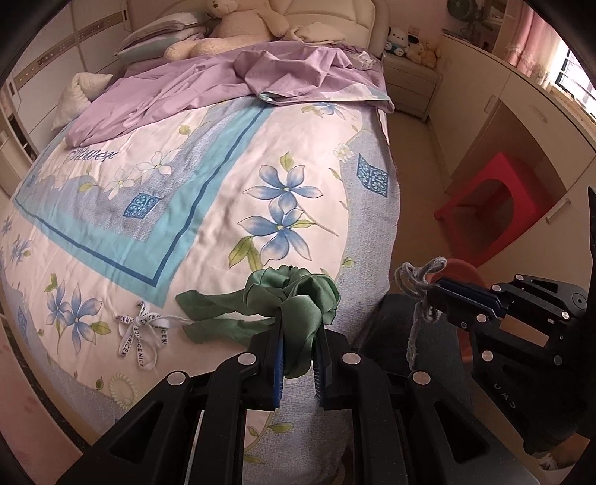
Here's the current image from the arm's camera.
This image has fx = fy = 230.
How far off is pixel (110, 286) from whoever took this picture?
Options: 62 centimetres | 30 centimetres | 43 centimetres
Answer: 30 centimetres
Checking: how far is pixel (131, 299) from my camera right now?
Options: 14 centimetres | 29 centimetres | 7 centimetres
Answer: 29 centimetres
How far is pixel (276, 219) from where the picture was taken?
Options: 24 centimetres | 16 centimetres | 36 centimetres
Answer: 36 centimetres
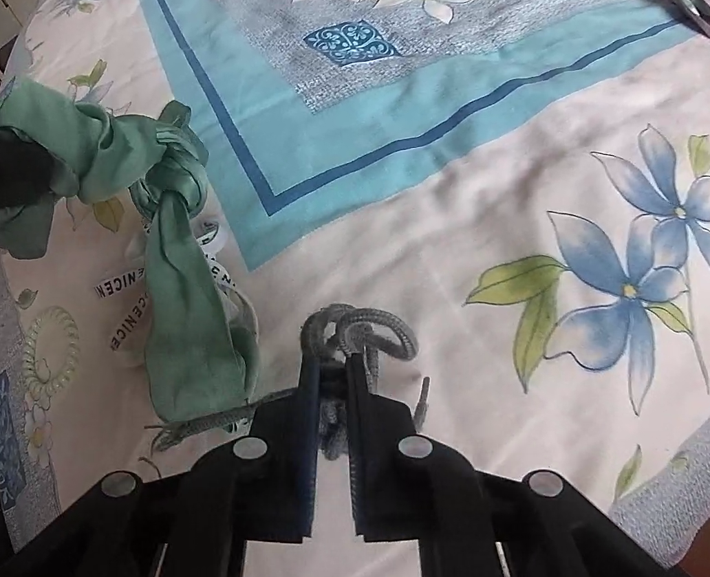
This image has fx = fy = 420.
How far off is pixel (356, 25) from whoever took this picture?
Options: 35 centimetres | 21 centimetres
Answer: 35 centimetres
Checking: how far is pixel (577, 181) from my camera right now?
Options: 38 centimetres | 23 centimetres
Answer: 23 centimetres
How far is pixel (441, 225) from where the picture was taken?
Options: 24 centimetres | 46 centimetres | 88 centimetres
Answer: 24 centimetres
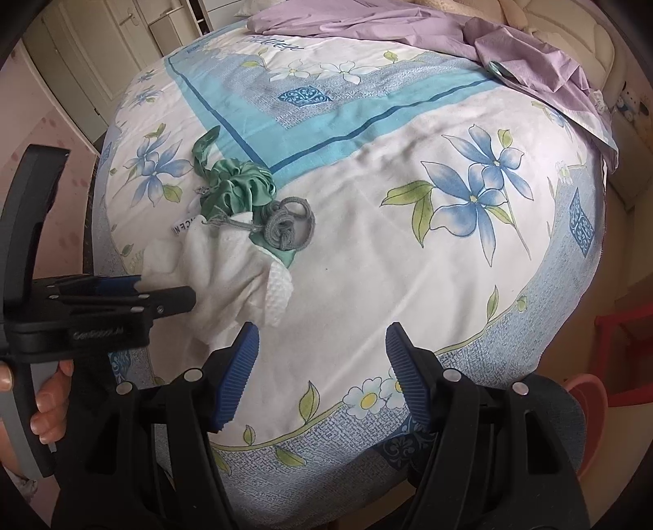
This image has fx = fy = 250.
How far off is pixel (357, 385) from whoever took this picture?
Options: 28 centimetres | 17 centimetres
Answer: 17 centimetres
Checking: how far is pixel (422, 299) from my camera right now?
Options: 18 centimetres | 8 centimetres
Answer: 18 centimetres
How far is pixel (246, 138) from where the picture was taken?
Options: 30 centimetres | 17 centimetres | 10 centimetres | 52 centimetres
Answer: 30 centimetres
